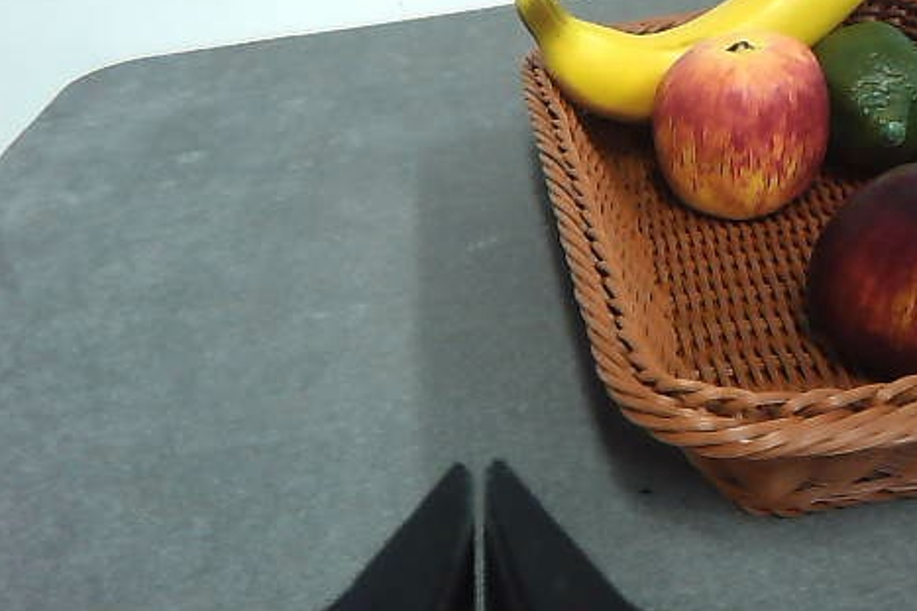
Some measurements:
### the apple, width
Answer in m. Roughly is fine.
0.07 m

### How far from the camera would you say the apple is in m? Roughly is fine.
0.34 m

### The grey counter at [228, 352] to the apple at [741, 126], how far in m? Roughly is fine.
0.22 m

